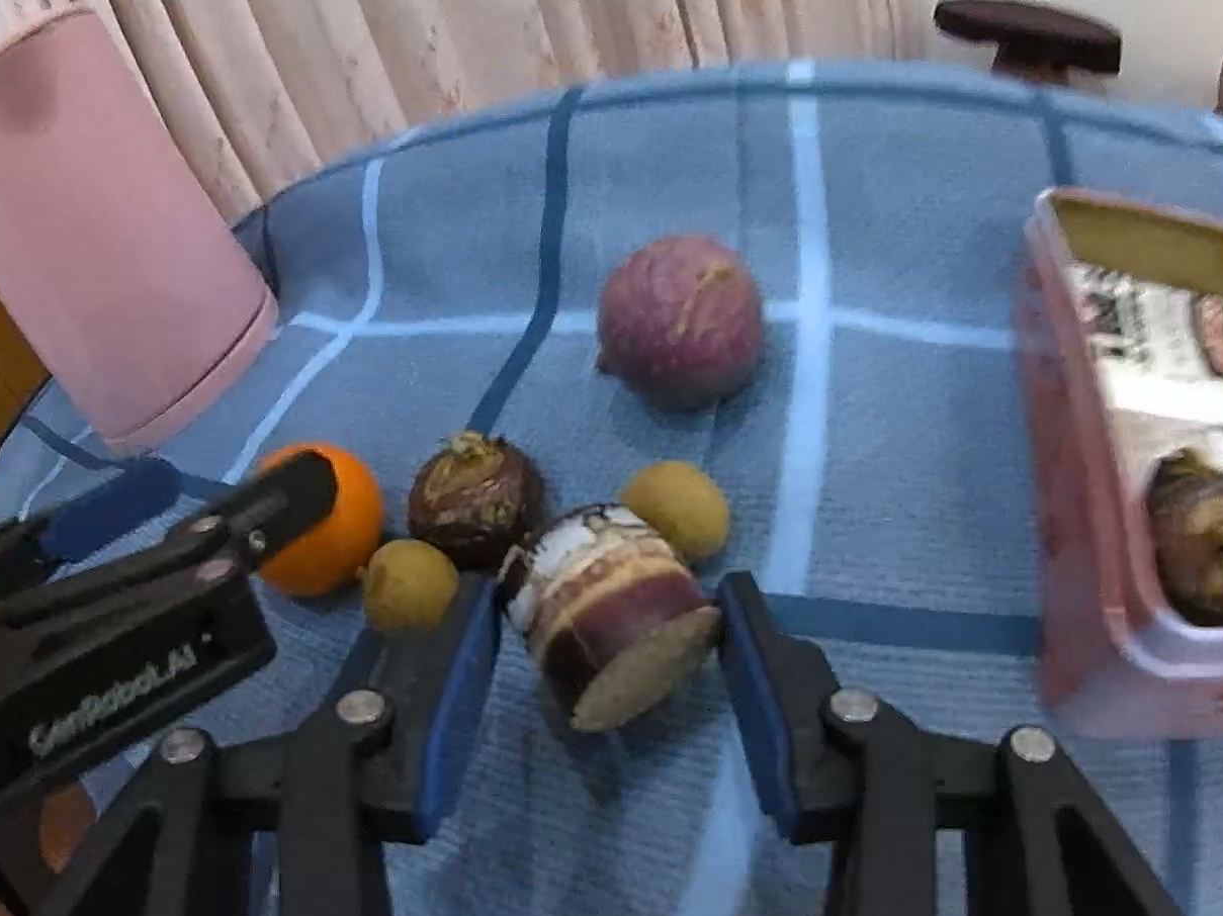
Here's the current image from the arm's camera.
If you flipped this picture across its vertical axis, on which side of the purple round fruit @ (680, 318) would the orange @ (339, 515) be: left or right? right
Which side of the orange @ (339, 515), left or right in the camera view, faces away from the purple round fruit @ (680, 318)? left
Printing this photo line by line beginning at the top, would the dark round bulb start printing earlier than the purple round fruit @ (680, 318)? no
